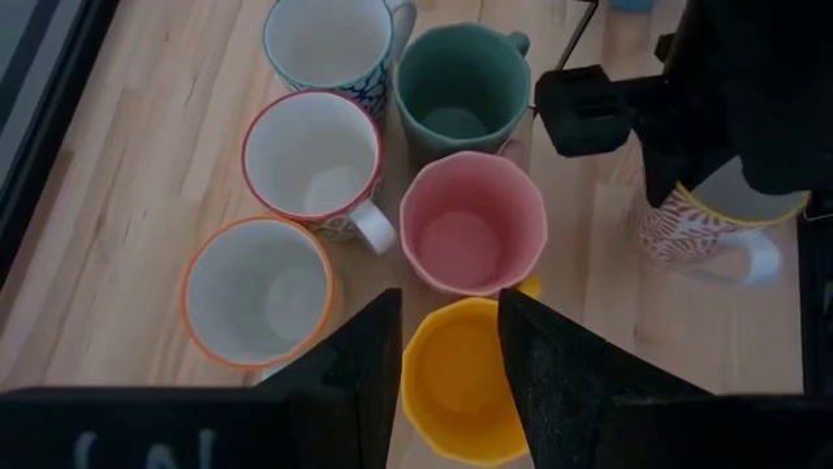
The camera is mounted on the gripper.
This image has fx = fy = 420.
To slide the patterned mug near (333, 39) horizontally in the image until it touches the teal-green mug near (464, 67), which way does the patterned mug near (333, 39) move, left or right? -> right
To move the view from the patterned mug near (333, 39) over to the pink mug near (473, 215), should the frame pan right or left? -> right
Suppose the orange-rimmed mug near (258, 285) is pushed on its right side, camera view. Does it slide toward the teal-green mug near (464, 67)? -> no
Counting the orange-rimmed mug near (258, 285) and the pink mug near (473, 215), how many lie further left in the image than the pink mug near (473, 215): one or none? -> one
